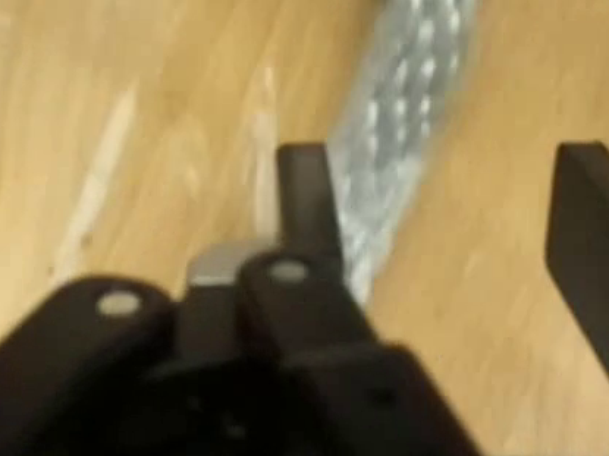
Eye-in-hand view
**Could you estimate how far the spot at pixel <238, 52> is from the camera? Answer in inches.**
8.3 in

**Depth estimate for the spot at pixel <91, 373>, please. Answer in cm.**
10.5 cm

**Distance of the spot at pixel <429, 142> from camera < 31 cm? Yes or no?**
yes

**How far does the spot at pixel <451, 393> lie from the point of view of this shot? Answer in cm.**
21.7 cm

